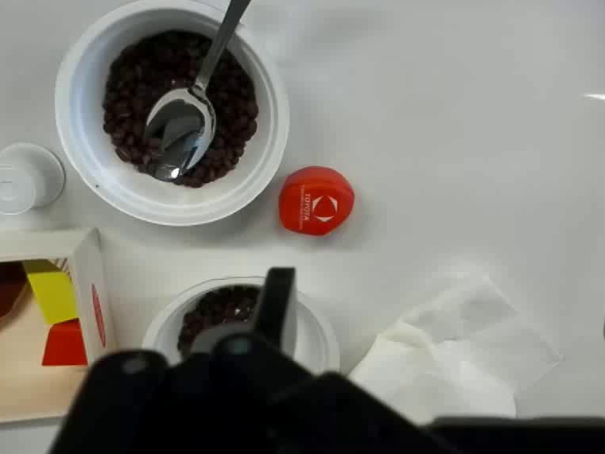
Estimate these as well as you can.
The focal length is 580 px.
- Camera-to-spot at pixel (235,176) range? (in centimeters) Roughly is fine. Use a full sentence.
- In this image, the depth of the spot at pixel (235,176) is roughly 46 cm.
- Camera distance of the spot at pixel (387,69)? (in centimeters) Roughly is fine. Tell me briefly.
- The depth of the spot at pixel (387,69) is 46 cm.
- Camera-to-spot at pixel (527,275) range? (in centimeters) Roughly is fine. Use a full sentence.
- In this image, the depth of the spot at pixel (527,275) is roughly 52 cm.
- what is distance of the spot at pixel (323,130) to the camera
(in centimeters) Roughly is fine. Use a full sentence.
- From where the picture was taken, the spot at pixel (323,130) is about 47 cm away.
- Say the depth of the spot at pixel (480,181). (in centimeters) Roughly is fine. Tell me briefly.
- The depth of the spot at pixel (480,181) is 49 cm.
